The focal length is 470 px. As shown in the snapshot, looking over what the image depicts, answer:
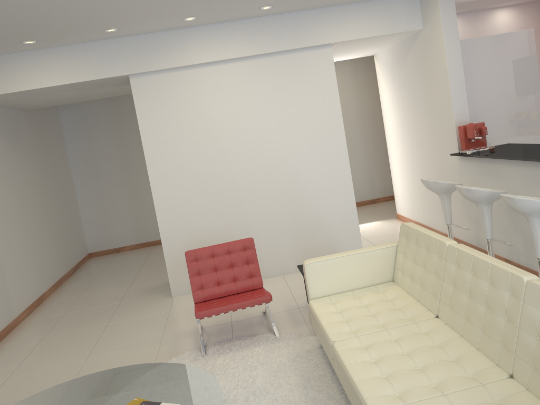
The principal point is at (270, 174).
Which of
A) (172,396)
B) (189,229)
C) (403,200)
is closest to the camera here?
(172,396)

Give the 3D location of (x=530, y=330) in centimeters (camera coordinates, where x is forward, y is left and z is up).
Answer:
(221, -123, -74)

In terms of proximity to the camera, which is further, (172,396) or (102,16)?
(102,16)

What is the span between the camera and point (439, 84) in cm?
566

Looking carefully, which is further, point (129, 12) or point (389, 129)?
point (389, 129)

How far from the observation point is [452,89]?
5.43 meters

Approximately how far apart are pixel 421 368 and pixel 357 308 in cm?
93

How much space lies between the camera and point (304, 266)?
3.79 metres

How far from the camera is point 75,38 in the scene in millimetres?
5130

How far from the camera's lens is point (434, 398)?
2246mm

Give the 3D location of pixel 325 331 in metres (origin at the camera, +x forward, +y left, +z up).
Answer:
(3.17, -0.38, -1.06)

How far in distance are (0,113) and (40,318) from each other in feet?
9.18

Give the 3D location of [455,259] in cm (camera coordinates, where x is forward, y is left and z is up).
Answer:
(294, -117, -53)

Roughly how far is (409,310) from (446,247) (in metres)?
0.55

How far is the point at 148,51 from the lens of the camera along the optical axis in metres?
5.47

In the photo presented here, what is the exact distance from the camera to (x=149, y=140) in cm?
564

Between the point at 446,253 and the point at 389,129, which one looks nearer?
the point at 446,253

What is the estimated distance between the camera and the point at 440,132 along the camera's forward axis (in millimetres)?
5873

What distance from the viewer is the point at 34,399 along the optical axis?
2.99 metres

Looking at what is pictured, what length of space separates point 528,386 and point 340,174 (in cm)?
390

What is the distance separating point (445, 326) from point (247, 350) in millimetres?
1799

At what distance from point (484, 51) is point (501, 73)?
344 millimetres

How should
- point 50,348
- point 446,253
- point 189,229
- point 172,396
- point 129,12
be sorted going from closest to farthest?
1. point 172,396
2. point 446,253
3. point 129,12
4. point 50,348
5. point 189,229
